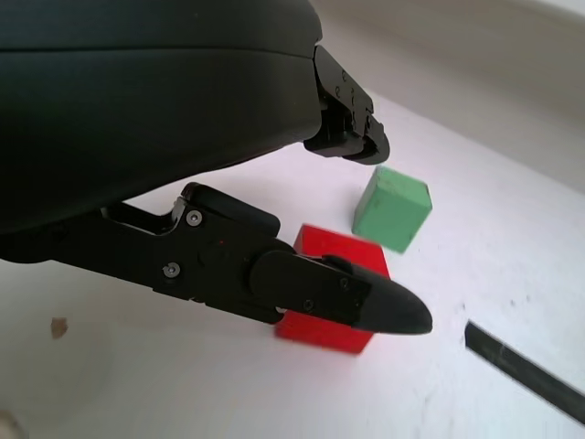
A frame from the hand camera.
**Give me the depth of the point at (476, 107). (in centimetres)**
54.0 centimetres

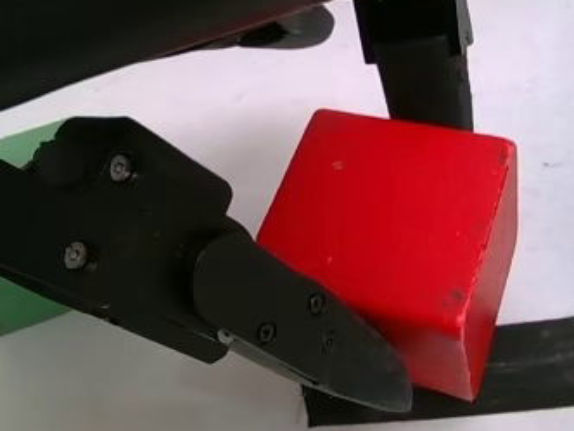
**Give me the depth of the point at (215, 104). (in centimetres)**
27.8 centimetres

